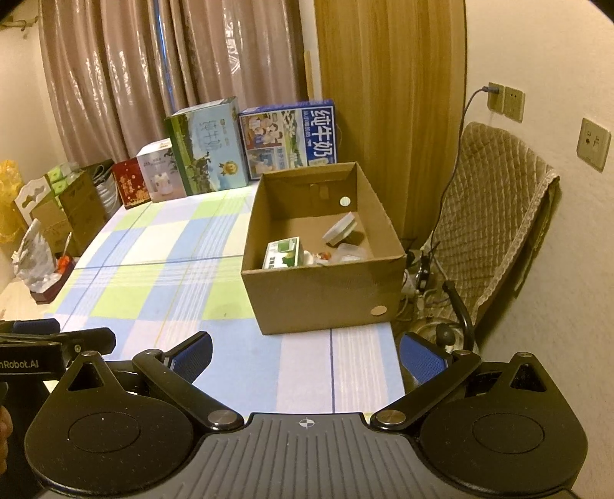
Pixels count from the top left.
<question>the depth at the green-and-white carton at (282, 253)?
A. 212 mm
B. 952 mm
C. 449 mm</question>
<answer>C. 449 mm</answer>
<question>Quick one: depth of the open cardboard box at (322, 296)?
A. 380 mm
B. 225 mm</question>
<answer>A. 380 mm</answer>
<question>Can you tell if the table at (161, 261) is closer to the camera than point (353, 378)?
A. Yes
B. No</question>
<answer>B. No</answer>
<question>which is deeper the padded chair at (495, 215) or point (130, 226)
A. the padded chair at (495, 215)
B. point (130, 226)</question>
<answer>B. point (130, 226)</answer>
<question>How much distance separates the camera from point (68, 169)?
A. 333 mm
B. 630 mm
C. 1193 mm
D. 2257 mm</question>
<answer>C. 1193 mm</answer>
<question>how far between the open cardboard box at (322, 296) and the table at (161, 261)
A. 430 mm
B. 745 mm</question>
<answer>A. 430 mm</answer>
